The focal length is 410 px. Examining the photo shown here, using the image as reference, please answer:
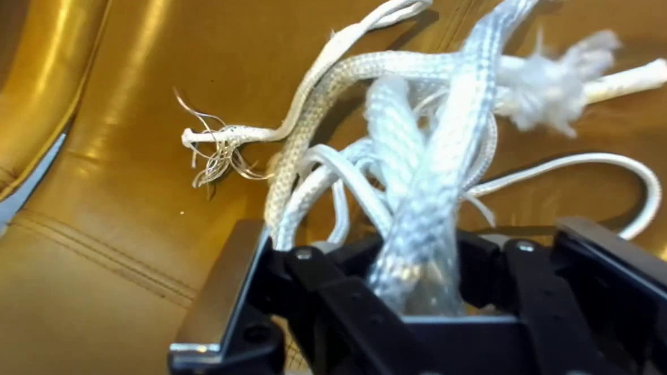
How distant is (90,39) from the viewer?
28.6 cm

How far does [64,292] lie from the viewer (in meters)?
0.261

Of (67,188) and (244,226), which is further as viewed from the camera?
(67,188)

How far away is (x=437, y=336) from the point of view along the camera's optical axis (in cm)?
9.1

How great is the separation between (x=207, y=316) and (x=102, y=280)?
22.5cm

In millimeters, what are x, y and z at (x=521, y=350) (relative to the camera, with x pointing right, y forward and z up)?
(39, 86, -34)

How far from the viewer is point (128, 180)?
29.6 cm

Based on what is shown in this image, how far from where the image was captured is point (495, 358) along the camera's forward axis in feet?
0.276

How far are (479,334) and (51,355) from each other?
0.799 ft

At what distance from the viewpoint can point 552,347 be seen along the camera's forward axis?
7.8 cm

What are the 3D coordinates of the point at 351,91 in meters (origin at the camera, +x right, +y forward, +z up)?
(0.012, 0.272, 0.063)

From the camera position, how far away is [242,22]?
0.276 meters

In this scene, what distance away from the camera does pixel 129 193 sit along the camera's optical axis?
29.7 centimetres

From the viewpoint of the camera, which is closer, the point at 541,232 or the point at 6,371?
the point at 6,371

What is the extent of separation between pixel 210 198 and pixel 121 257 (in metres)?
0.073

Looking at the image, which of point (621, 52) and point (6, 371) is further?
point (621, 52)

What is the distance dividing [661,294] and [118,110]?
31.0 centimetres
